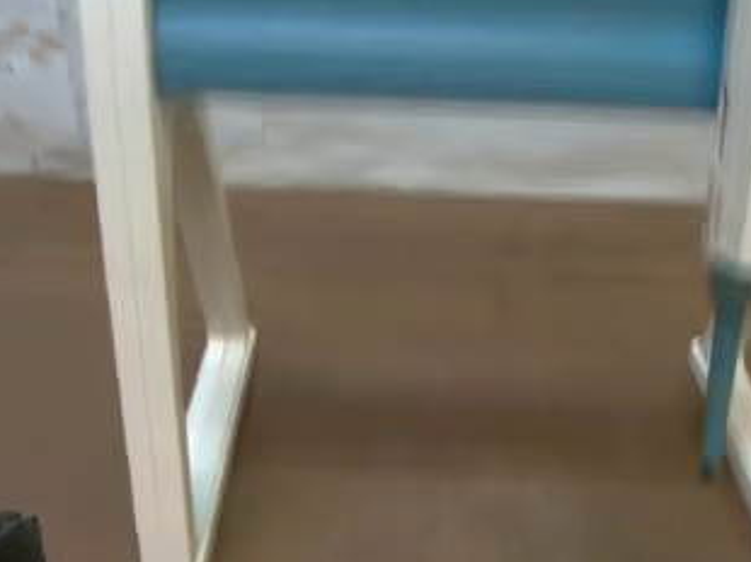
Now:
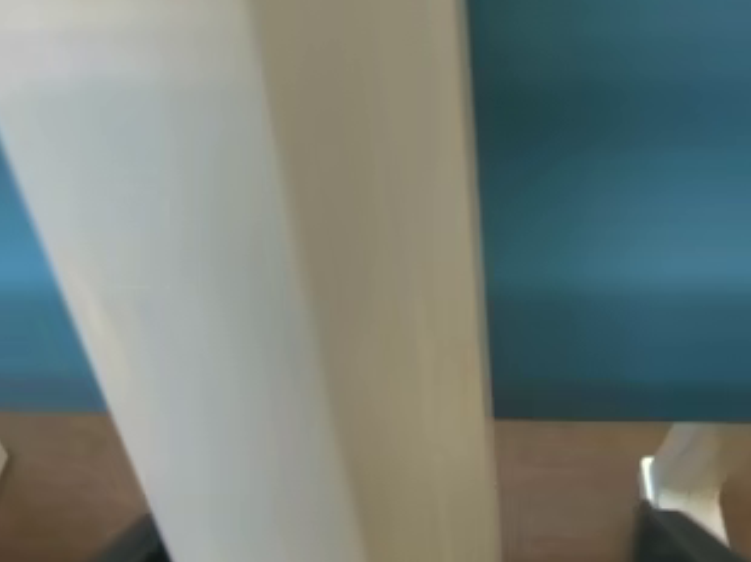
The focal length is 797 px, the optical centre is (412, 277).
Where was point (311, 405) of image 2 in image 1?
out of view
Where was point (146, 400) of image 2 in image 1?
out of view
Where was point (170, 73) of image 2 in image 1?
out of view
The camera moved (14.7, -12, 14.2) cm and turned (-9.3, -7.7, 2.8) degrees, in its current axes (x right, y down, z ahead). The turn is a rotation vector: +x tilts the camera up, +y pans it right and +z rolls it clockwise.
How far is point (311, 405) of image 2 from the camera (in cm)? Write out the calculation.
In image 1: out of view, so can't triangulate
Depth ≈ 5.8 cm
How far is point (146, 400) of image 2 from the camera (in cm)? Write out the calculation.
In image 1: out of view, so can't triangulate
Depth ≈ 6.0 cm
